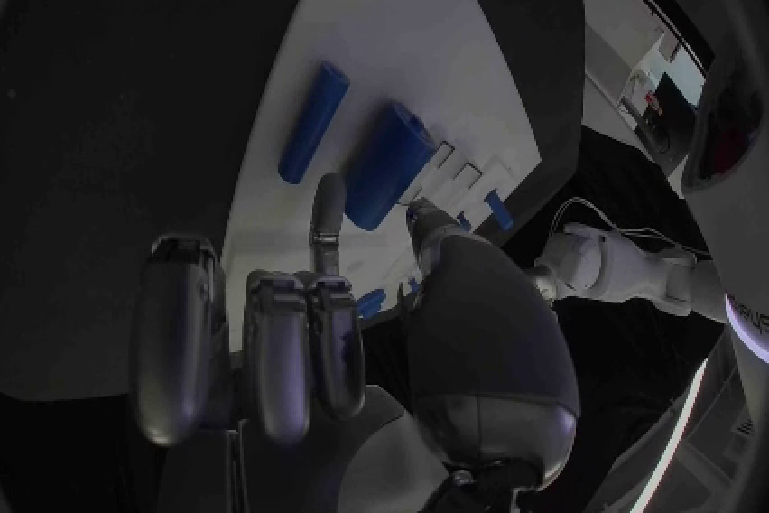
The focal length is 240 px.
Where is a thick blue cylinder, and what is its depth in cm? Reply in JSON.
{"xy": [331, 85], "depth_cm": 9.1}
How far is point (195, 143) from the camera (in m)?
0.09
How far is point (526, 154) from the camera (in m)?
0.27
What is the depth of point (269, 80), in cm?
8.7
